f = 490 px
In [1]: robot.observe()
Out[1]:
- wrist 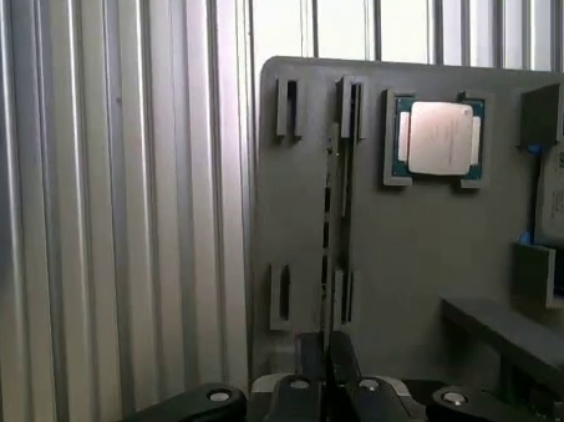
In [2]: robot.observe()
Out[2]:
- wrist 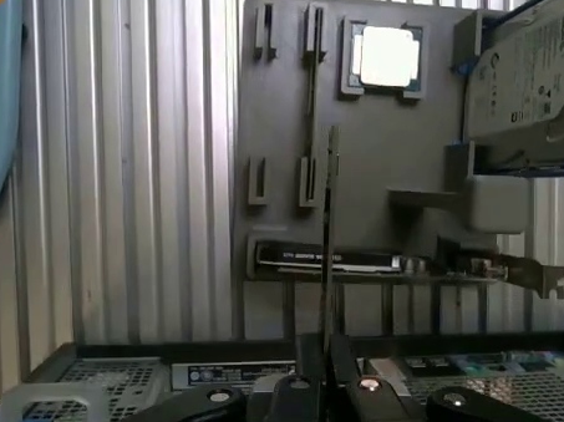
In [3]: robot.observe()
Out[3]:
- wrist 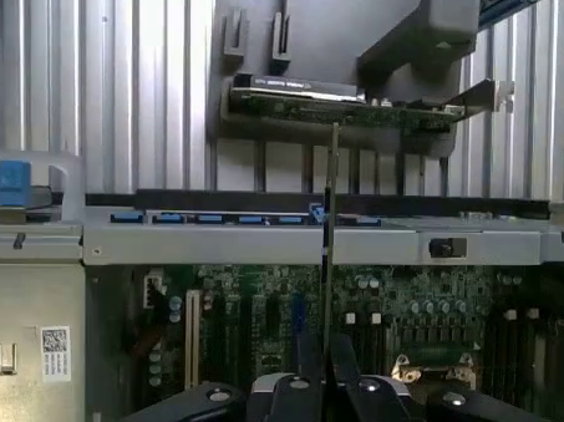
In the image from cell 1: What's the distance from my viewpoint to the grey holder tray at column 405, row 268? Roughly 30.1 cm
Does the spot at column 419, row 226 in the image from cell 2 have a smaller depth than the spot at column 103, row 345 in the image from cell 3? No
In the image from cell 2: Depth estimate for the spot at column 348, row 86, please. Roughly 35.9 cm
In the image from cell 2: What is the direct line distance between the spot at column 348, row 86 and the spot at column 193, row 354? Roughly 22.7 cm
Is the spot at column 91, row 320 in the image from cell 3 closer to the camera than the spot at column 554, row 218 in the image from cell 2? Yes
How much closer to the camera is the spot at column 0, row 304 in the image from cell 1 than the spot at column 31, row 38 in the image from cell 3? 7.4 cm
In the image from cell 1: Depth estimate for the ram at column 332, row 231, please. Roughly 29.5 cm
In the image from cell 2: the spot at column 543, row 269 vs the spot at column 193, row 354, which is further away The spot at column 193, row 354
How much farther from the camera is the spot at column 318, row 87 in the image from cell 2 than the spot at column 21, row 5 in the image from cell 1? 7.7 cm
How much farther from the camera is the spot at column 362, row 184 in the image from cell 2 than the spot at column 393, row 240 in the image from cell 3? 13.5 cm
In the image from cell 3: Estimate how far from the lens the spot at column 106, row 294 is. Roughly 26.8 cm
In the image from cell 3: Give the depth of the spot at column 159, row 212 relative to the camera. Roughly 37.1 cm
